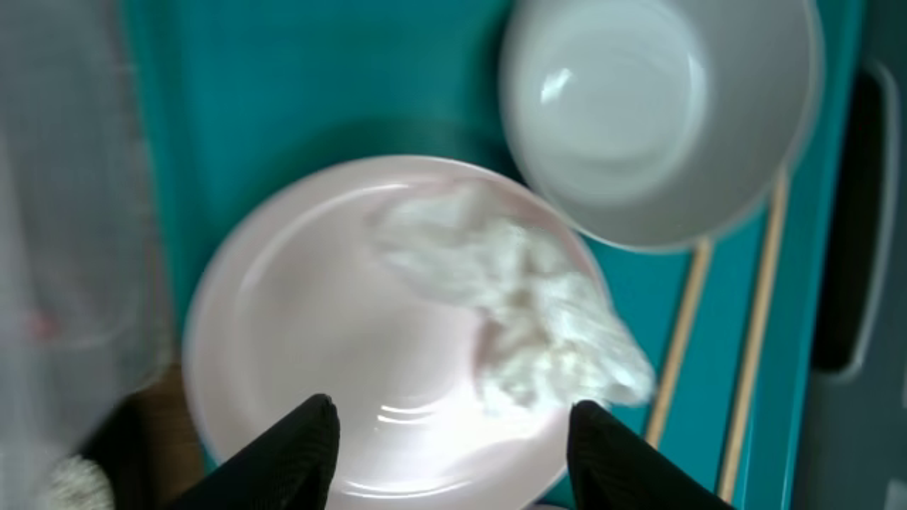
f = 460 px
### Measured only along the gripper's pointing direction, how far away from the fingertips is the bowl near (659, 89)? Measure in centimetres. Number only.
15.1

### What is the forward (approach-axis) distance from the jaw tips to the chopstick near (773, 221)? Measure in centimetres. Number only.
14.9

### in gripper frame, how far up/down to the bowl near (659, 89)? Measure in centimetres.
4.8 up

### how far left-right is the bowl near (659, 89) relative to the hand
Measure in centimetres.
9.4 right

